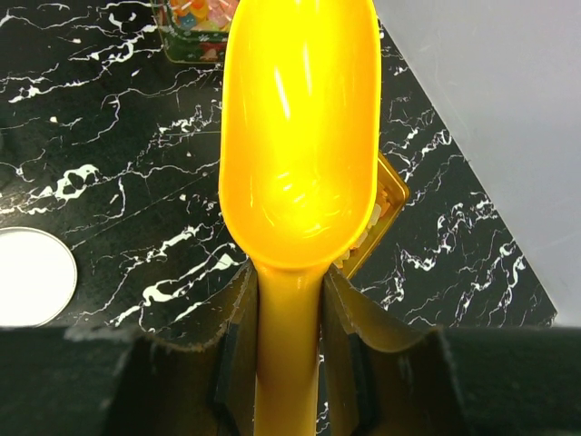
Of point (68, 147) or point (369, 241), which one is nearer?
point (68, 147)

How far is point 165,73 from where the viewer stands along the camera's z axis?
0.392 metres

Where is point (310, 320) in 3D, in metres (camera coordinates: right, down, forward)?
(0.006, 0.034, 0.124)

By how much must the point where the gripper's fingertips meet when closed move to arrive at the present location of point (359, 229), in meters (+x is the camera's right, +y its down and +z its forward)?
(0.024, -0.017, -0.026)

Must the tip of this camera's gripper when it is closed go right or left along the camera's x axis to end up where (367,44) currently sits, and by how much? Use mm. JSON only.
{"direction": "right", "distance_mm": 28}

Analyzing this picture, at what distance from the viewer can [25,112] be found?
0.322m

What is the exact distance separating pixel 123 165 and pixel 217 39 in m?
0.170

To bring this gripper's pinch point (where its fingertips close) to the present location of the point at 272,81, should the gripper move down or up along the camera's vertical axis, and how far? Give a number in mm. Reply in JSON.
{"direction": "up", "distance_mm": 72}

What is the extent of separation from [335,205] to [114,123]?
0.312 m

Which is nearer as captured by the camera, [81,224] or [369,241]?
[81,224]

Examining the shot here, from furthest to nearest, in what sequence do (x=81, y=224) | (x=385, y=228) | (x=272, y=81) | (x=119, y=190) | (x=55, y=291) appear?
(x=385, y=228)
(x=119, y=190)
(x=81, y=224)
(x=55, y=291)
(x=272, y=81)

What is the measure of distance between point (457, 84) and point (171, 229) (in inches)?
19.01

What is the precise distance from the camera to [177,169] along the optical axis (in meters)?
0.374

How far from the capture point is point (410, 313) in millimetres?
89

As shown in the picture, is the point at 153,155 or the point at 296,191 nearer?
the point at 296,191

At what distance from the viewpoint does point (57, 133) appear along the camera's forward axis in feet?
1.080

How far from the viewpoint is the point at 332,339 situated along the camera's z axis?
10.4 centimetres

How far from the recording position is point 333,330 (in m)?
0.102

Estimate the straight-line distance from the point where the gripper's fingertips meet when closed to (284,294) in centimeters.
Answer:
2.8

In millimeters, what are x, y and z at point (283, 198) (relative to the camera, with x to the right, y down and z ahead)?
(-4, -9, 135)

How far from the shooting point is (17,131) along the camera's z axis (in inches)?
12.42

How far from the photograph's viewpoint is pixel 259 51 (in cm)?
13.3

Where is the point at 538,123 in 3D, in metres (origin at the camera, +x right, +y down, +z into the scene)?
(0.349, -0.139, 0.501)

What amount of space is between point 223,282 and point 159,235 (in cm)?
25.9

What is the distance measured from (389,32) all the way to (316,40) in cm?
53.7

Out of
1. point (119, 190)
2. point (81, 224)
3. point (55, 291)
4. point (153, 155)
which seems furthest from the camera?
point (153, 155)

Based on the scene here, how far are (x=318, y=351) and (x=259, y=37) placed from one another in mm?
118
